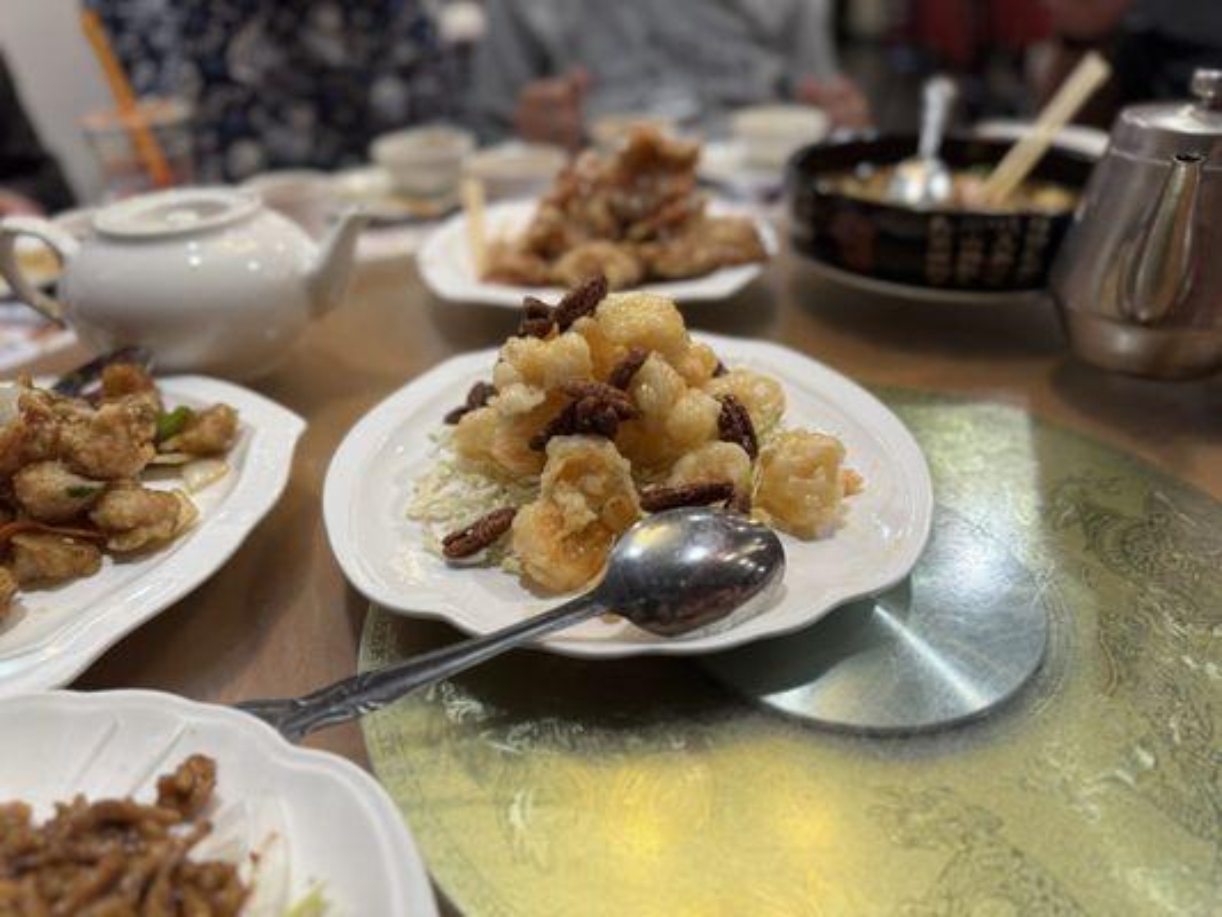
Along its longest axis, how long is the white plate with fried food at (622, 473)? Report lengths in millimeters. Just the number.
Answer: 284
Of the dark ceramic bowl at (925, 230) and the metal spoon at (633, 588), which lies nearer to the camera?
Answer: metal spoon
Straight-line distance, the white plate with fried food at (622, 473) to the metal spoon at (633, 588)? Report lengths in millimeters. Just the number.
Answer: 67
